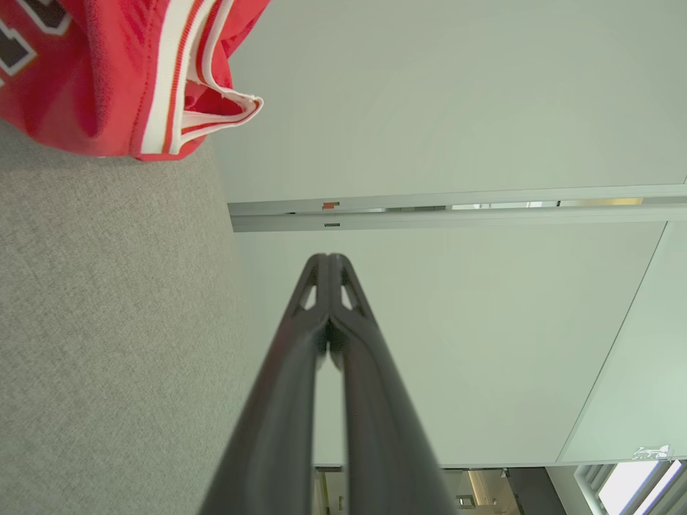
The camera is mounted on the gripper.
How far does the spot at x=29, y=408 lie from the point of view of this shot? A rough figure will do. That's 150 millimetres.
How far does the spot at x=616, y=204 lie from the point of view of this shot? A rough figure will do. That's 740 millimetres.
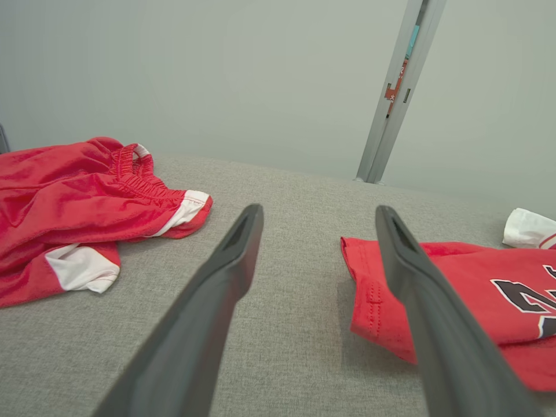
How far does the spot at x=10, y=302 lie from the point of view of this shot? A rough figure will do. That's 216 millimetres.
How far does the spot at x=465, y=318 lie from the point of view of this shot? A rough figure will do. That's 60 millimetres.
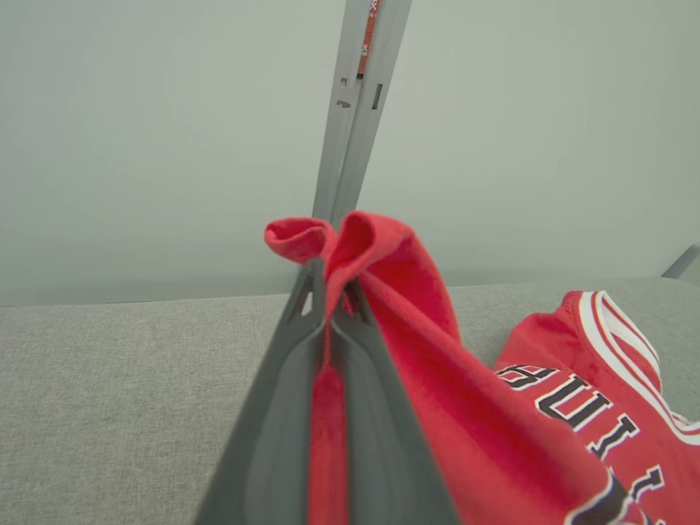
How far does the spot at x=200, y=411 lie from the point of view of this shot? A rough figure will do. That's 238 millimetres.
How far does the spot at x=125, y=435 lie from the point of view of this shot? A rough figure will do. That's 214 millimetres.
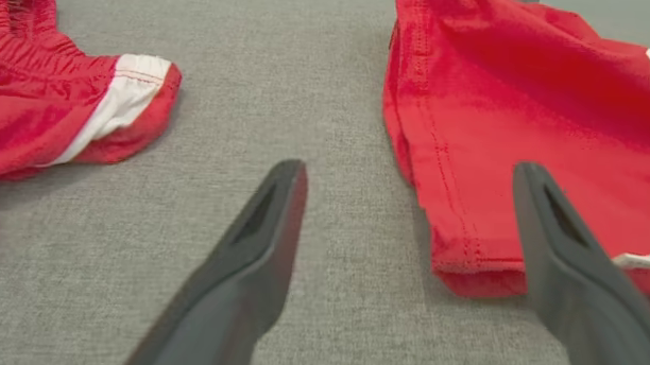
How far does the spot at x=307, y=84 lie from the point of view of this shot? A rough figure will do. That's 297 millimetres.
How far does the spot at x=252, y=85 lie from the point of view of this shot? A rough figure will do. That's 294 millimetres.
